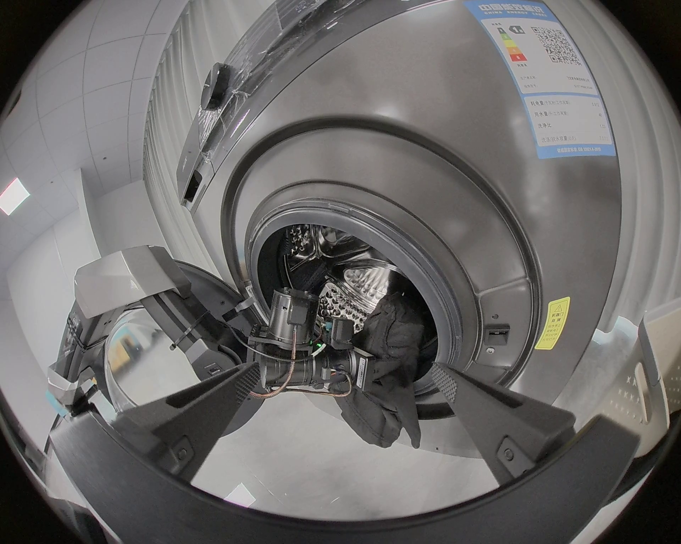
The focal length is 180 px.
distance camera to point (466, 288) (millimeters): 129
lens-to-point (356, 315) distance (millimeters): 574
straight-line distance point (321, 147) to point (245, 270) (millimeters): 261
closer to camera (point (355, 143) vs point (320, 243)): point (355, 143)
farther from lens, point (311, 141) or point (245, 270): point (245, 270)
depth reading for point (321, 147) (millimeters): 133
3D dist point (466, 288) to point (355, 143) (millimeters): 141
